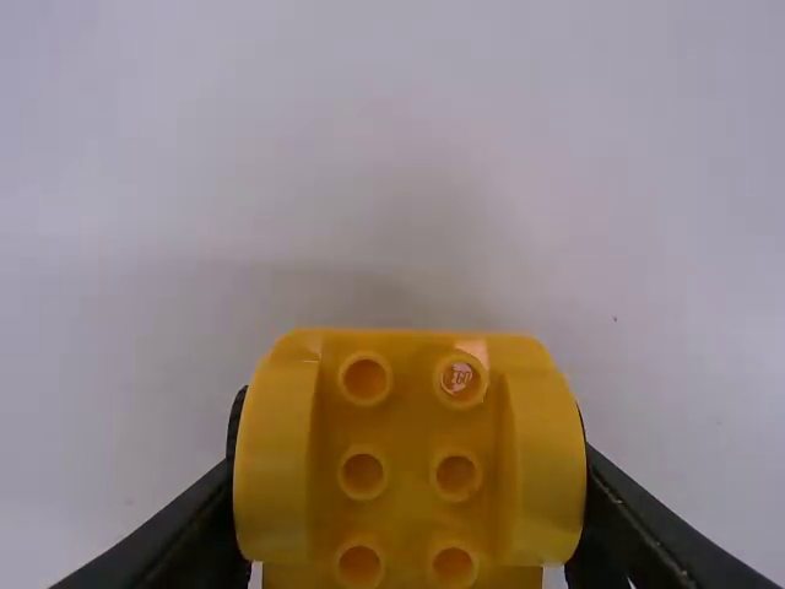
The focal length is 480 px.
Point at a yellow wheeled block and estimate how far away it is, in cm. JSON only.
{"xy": [405, 459], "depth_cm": 7.8}
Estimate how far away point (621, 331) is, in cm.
11.7
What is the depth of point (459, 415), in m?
0.080
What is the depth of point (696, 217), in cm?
11.3
